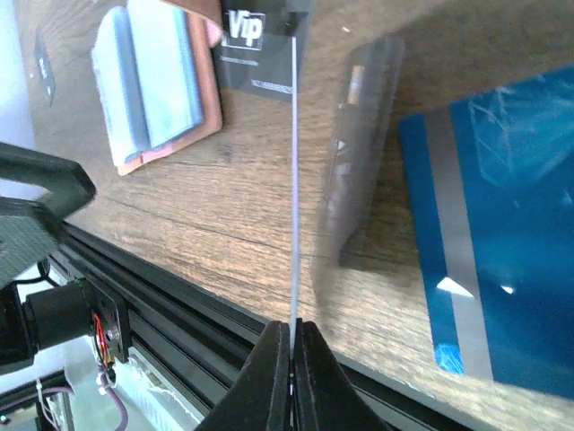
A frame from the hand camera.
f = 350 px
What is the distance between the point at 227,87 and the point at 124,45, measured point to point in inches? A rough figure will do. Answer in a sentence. The point at 124,45 lies at a distance from the point at 227,87 of about 4 in.
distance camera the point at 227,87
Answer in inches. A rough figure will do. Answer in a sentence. The point at 227,87 has a depth from the camera of 7 in.
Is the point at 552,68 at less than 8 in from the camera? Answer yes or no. yes
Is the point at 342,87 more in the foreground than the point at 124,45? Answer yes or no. yes
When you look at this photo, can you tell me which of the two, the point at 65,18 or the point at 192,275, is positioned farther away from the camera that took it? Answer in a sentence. Measured from the camera, the farther of the point at 65,18 and the point at 192,275 is the point at 65,18.
